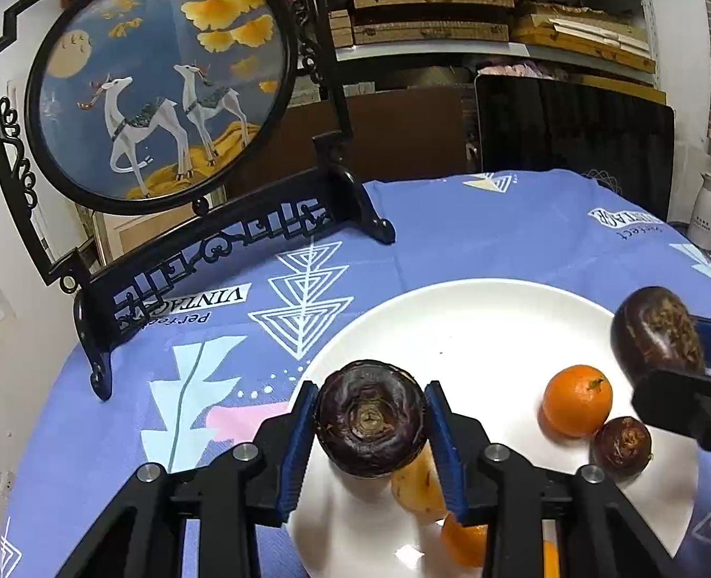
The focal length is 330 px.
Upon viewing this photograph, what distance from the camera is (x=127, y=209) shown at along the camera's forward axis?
27.5 cm

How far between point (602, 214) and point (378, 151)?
0.80 meters

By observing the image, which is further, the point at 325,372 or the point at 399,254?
the point at 399,254

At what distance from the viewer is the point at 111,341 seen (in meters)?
0.31

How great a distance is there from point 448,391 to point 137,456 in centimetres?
25.0

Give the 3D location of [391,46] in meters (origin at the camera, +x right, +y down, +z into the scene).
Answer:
(0.106, -0.787, 0.849)

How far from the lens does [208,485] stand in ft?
0.20

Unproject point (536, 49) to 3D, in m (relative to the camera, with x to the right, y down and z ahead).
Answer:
(0.633, -0.881, 0.813)

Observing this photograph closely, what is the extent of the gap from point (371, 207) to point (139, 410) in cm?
33.9

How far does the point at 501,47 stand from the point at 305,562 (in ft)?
4.30

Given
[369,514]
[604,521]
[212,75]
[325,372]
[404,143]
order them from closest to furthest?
1. [604,521]
2. [369,514]
3. [325,372]
4. [212,75]
5. [404,143]

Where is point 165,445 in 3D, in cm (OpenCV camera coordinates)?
(-15.2, 11.9, 20.6)

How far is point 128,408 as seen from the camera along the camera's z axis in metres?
0.24

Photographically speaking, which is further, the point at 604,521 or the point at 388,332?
the point at 388,332

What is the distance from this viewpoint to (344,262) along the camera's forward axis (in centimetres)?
37.4

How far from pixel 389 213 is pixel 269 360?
0.28 metres

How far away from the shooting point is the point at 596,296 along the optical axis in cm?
24.9

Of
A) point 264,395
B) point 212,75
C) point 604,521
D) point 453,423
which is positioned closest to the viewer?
point 604,521

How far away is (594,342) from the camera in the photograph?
0.642 feet

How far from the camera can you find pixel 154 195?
0.949 ft

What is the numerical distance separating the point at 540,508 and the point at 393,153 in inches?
43.00

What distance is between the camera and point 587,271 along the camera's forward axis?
27.7 centimetres

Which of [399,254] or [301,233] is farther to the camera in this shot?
[301,233]
